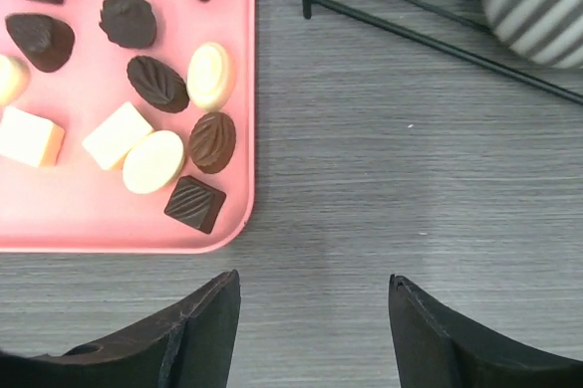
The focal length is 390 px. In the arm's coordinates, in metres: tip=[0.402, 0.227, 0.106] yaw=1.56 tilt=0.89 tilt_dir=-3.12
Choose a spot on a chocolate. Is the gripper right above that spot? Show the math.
Chocolate: at (45, 39)
Where the gripper would land: (320, 270)
Gap right in the image: about -0.152 m
Gap up in the image: about 0.127 m
Image right, in the arm's axes = (cos(yaw), sin(yaw)) = (cos(1.56), sin(1.56)) = (0.011, 1.000)
Image up, in the arm's axes = (-sin(yaw), cos(yaw)) = (-1.000, 0.011)
Move = gap right * image right + gap up * image up = -0.152 * (0.011, 1.000) + 0.127 * (-1.000, 0.011) = (-0.129, -0.151) m
Goal = tip + move = (0.402, 0.227) + (-0.129, -0.151) = (0.273, 0.076) m
Distance to move = sqrt((-0.129)^2 + (-0.151)^2) = 0.199 m
Lined up (within 0.02 m)? 0.199 >= 0.02, so no
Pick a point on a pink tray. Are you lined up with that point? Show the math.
Pink tray: at (72, 206)
Where the gripper would land: (320, 270)
Gap right in the image: about -0.148 m
Gap up in the image: about 0.036 m
Image right, in the arm's axes = (cos(yaw), sin(yaw)) = (cos(1.56), sin(1.56)) = (0.011, 1.000)
Image up, in the arm's axes = (-sin(yaw), cos(yaw)) = (-1.000, 0.011)
Move = gap right * image right + gap up * image up = -0.148 * (0.011, 1.000) + 0.036 * (-1.000, 0.011) = (-0.038, -0.148) m
Goal = tip + move = (0.402, 0.227) + (-0.038, -0.148) = (0.364, 0.079) m
Distance to move = sqrt((-0.038)^2 + (-0.148)^2) = 0.153 m
Lined up (within 0.02 m)? 0.153 >= 0.02, so no
